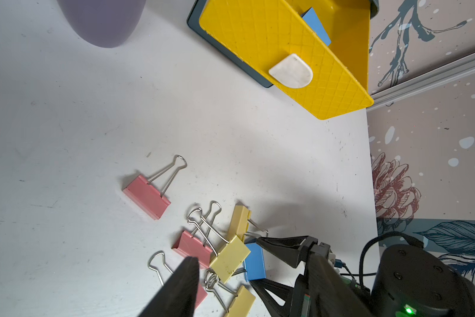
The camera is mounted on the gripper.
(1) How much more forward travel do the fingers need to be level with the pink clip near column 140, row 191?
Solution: 12.7cm
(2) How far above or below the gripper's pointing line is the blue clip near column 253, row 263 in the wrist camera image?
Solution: down by 19.0cm
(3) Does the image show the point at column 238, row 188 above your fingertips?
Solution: yes
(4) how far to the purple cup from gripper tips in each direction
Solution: left by 14.2cm / up by 11.9cm / forward by 16.0cm
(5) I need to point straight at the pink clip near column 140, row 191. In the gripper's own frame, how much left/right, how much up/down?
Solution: left by 13.5cm / down by 6.0cm
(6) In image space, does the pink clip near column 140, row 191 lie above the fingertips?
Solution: yes
